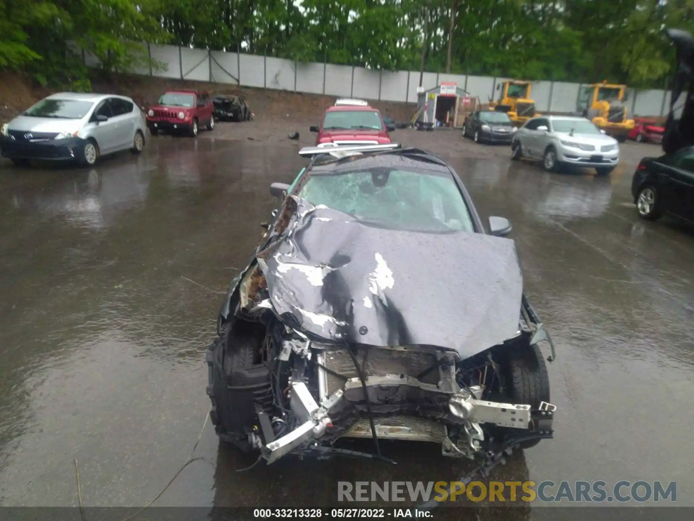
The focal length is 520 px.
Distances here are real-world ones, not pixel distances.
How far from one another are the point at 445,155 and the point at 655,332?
1531 centimetres

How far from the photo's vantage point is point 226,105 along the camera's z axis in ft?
94.9

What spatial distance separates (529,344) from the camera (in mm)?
3090

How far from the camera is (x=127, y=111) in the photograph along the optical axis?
14789mm

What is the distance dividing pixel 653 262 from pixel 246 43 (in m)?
39.2

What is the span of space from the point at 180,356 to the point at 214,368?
1672 mm

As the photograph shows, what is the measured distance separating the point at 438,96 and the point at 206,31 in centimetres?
1746

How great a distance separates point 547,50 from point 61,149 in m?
40.5

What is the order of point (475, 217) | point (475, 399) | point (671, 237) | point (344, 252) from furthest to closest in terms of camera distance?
point (671, 237) → point (475, 217) → point (344, 252) → point (475, 399)

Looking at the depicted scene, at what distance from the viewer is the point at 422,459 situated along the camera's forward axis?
135 inches

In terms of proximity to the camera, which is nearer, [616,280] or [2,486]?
[2,486]

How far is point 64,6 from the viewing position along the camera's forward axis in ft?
70.9

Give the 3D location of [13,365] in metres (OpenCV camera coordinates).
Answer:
(-2.74, 0.86, 4.31)

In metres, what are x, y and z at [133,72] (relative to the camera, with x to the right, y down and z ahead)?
(-13.42, -11.76, 32.84)

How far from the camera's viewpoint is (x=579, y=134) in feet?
52.1

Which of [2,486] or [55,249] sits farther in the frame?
[55,249]

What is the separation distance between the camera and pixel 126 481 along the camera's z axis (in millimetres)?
3176

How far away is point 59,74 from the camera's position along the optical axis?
25.2 meters

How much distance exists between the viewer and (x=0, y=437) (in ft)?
11.5

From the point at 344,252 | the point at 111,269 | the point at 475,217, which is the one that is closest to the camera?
the point at 344,252

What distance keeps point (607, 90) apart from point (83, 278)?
3379cm

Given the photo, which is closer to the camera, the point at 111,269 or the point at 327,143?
the point at 111,269

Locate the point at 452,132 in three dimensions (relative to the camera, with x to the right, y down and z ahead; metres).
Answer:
(6.02, -7.32, 29.98)
